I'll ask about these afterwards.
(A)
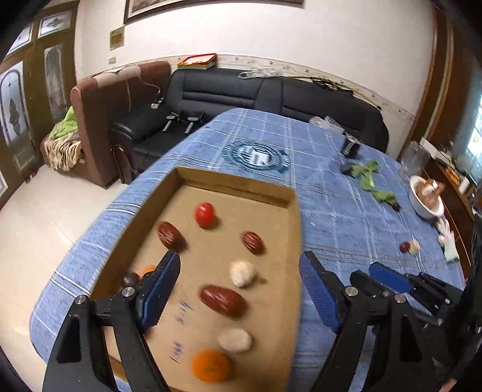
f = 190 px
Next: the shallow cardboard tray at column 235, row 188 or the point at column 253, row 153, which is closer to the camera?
The shallow cardboard tray at column 235, row 188.

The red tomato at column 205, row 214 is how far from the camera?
24.0 cm.

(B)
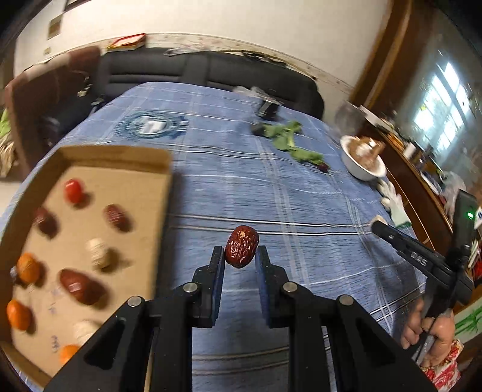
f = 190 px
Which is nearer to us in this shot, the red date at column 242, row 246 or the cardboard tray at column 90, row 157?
The red date.

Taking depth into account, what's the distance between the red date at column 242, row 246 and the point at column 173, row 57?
136.8 cm.

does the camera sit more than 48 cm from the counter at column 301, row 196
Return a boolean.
False

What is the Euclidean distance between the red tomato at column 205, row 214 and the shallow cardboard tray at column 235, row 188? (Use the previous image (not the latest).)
7.9 cm.

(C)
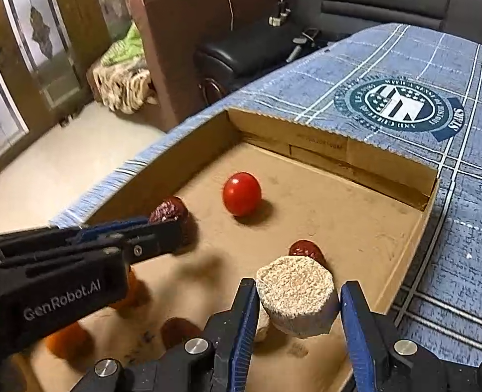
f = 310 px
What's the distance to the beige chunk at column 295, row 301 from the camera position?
10.7 cm.

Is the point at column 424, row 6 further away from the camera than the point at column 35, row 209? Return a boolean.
False

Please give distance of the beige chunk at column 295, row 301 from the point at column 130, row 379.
6.5 cm.

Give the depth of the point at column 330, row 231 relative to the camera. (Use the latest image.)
20.4 cm.

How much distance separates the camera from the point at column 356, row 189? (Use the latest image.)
22.4 cm.

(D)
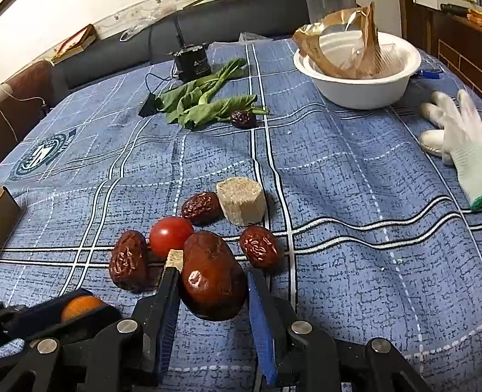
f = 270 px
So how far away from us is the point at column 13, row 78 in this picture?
115.2 cm.

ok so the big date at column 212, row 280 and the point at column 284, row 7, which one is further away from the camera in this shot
The point at column 284, row 7.

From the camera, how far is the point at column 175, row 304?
9.8 cm.

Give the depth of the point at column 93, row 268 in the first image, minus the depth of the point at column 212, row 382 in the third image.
10.6 cm.

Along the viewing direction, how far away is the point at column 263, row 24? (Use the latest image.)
102.7 cm.

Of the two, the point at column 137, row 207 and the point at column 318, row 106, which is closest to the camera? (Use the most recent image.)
The point at column 137, row 207.

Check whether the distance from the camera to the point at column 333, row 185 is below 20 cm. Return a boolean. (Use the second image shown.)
False

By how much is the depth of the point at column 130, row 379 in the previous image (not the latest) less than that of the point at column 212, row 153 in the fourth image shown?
16.8 cm.

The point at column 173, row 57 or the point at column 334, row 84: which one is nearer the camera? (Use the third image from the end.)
The point at column 173, row 57.

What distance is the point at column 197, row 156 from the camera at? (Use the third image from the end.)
28.8 cm.

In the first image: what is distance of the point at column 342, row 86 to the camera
108.7 cm.

